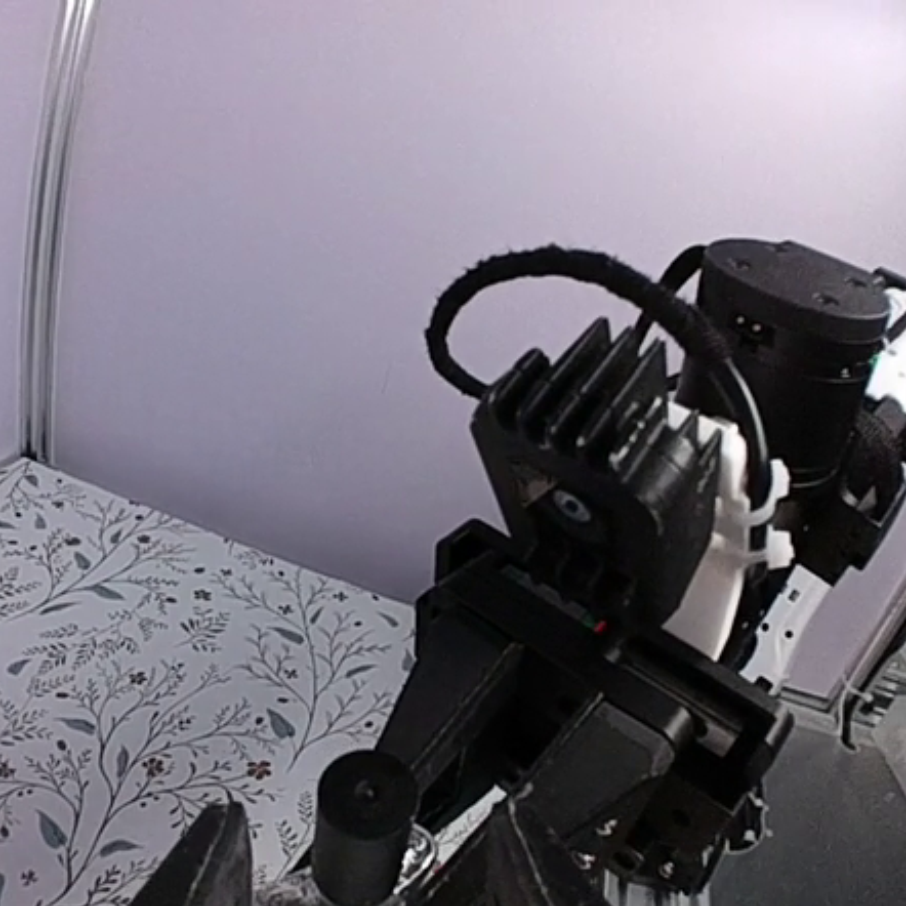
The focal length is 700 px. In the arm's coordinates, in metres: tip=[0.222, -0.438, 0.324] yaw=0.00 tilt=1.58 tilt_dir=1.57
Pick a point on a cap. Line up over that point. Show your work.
Cap: pixel (363, 822)
Where the gripper would land: (367, 839)
Offset right in the picture ≈ 0.000 m
Offset up in the picture ≈ 0.002 m
Picture right, in the arm's axes = (cos(yaw), sin(yaw)) = (cos(0.00), sin(0.00)) = (1.000, 0.000)
Picture up, in the arm's axes = (-sin(yaw), cos(yaw)) = (0.000, 1.000)
Move = offset right × picture right + offset up × picture up = 0.000 × (1.000, 0.000) + 0.002 × (0.000, 1.000) = (0.000, 0.002) m
Goal = tip + move = (0.222, -0.438) + (0.000, 0.002) = (0.222, -0.436) m
Length of the move = √(0.000² + 0.002²) = 0.002 m
Lined up to begin with (within 0.02 m)? 0.002 < 0.02, so yes
